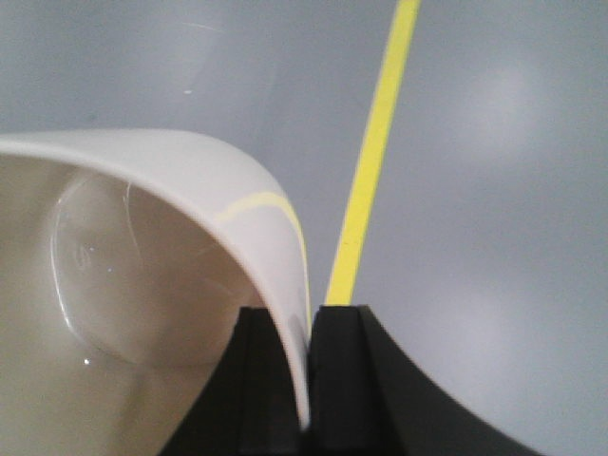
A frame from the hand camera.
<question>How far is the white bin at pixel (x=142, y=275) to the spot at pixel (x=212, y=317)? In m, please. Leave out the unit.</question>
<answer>0.035</answer>
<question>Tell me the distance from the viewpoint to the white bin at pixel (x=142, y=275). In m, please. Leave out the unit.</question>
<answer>0.193</answer>
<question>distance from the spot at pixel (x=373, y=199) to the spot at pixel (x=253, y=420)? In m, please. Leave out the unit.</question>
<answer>1.181</answer>
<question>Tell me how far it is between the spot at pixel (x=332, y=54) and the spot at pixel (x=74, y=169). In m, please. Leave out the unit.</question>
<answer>1.354</answer>
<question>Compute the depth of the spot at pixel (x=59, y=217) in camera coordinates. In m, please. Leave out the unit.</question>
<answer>0.170</answer>
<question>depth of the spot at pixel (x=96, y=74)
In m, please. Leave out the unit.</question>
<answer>1.466</answer>
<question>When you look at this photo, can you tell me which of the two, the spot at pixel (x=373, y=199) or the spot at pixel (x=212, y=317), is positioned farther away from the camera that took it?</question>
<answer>spot at pixel (x=373, y=199)</answer>
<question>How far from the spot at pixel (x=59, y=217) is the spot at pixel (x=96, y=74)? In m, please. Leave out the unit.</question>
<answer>1.473</answer>
